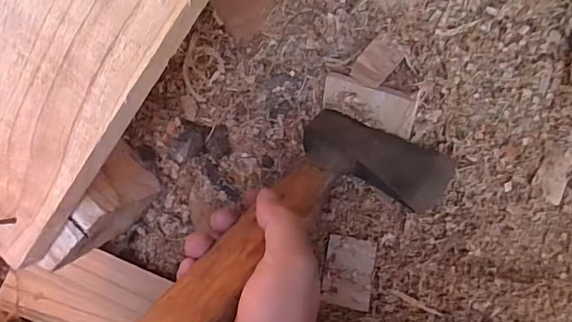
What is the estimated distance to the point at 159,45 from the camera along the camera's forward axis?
0.842 ft

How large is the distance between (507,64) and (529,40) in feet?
0.076

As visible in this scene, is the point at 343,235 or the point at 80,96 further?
the point at 343,235

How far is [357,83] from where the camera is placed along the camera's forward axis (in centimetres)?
35.7

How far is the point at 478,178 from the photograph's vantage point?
35.8 cm

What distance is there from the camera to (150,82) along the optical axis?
273mm

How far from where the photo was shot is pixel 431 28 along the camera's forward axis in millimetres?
360

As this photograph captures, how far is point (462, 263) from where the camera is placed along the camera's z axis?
35.2 cm

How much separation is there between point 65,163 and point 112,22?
0.087 meters

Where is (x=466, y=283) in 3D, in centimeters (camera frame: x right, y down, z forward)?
(13.2, 8.9, 34.4)

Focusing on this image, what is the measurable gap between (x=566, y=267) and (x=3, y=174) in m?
0.399

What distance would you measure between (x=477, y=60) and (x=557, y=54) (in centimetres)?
5.8

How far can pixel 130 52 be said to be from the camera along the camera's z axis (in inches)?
10.21

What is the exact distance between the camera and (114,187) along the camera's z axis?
1.133ft

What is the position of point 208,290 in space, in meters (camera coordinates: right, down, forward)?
(-0.041, 0.068, 0.247)

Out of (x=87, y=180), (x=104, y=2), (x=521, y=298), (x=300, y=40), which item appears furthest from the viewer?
(x=300, y=40)

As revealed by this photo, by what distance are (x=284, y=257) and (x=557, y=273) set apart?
0.238 metres

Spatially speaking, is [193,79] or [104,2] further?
[193,79]

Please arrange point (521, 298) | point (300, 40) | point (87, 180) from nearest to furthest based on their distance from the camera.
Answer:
point (87, 180) → point (521, 298) → point (300, 40)

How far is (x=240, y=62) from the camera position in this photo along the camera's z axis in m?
0.400

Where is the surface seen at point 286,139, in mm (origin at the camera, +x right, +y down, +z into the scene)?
(0, -18, 389)

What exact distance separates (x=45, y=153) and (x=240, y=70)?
17.3cm
